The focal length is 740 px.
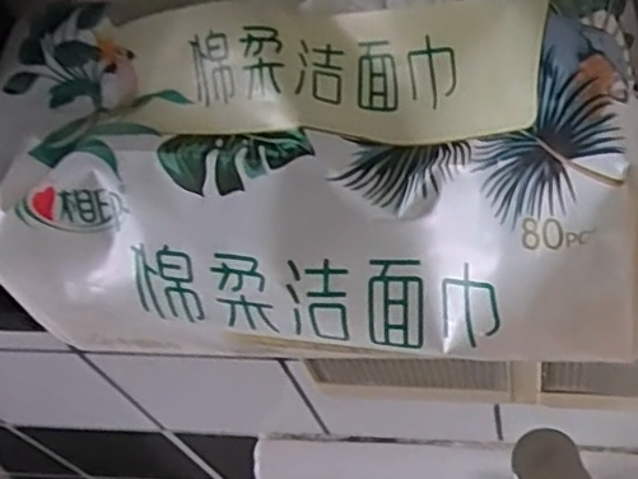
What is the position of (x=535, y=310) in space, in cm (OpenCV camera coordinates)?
(6.0, 1.9, 19.8)

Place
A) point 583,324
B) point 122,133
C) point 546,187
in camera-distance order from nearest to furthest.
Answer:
point 546,187 < point 583,324 < point 122,133

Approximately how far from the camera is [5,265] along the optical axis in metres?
0.258

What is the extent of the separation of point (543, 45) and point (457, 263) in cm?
6.3

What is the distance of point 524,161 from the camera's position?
0.185m

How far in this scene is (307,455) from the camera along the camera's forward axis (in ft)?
2.175

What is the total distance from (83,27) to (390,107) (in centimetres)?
9.2

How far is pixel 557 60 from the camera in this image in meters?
0.185

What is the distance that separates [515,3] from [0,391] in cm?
93.3

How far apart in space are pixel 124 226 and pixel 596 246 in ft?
0.447

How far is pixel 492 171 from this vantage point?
190 mm

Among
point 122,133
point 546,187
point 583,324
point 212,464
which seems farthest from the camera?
point 212,464

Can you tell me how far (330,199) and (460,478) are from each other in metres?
0.485

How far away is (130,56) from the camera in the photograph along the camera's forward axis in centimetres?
24.6

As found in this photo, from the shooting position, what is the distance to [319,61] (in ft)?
0.726

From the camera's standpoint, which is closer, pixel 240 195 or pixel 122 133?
pixel 240 195

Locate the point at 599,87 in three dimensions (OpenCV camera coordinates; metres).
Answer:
(0.070, -0.039, 0.179)

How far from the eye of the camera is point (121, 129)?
24.3 centimetres

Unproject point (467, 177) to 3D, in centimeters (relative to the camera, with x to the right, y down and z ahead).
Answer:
(4.0, -1.7, 19.5)

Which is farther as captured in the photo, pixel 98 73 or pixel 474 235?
pixel 98 73

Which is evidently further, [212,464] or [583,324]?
[212,464]

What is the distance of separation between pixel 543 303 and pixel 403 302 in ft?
0.136

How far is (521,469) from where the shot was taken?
47.0 cm
